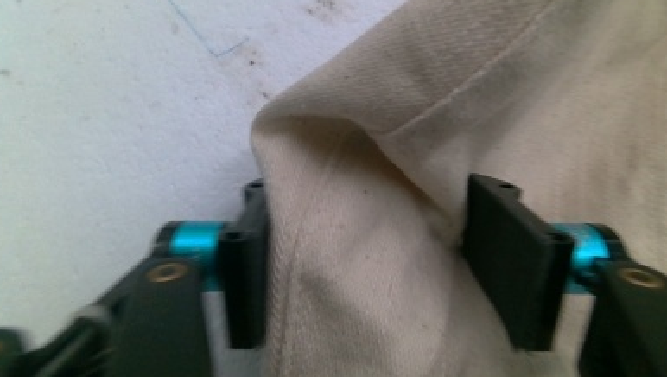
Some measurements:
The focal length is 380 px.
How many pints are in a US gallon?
There are 8 pints in a US gallon.
The spot at pixel column 363, row 173 or the spot at pixel column 249, row 346, which one's closer? Reply in plain English.
When the spot at pixel column 249, row 346 and the spot at pixel column 363, row 173 are compared by distance to the camera, the closer is the spot at pixel column 249, row 346.
How much extra distance from the camera does the spot at pixel column 234, row 12 have compared with the spot at pixel column 268, row 320? A rough figure will do. Reply in plain English.
Behind the spot at pixel column 268, row 320, at a greater camera distance, sits the spot at pixel column 234, row 12, by 2 inches.
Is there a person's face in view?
No, there isn't.
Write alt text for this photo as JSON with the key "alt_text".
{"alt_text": "Close-up of two black gripper fingers with blue parts on either side of folded beige cloth on a pale surface."}
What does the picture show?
Black gripper fingers with bright blue parts are on either side of a folded piece of beige fabric lying on a pale, slightly marked surface.
Tell me the distance from the camera to the point at column 389, row 263. A rough figure will do. Reply in plain English.
Seen from the camera, the point at column 389, row 263 lies at a depth of 4 inches.
